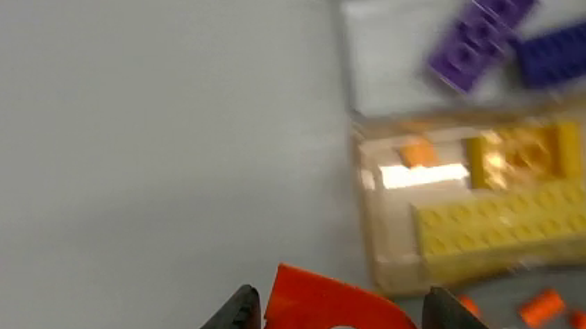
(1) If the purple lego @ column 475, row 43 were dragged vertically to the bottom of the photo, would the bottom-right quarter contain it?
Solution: Yes
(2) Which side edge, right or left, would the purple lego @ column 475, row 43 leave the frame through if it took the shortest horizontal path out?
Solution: Right
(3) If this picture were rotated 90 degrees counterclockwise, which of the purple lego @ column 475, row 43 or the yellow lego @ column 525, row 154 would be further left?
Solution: The purple lego
